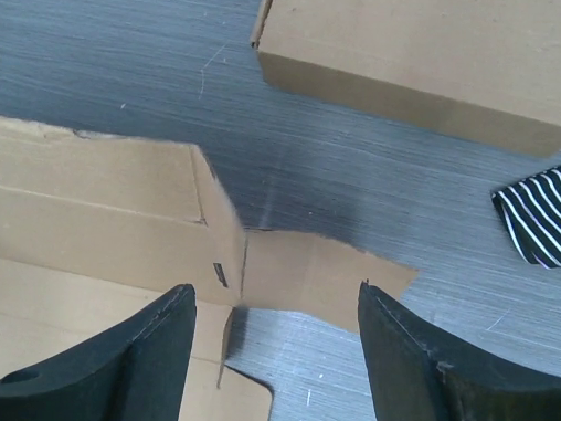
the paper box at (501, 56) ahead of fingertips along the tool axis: 223 mm
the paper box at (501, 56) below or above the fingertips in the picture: above
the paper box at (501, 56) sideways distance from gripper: right by 166 mm
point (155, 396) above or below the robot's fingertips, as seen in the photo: below
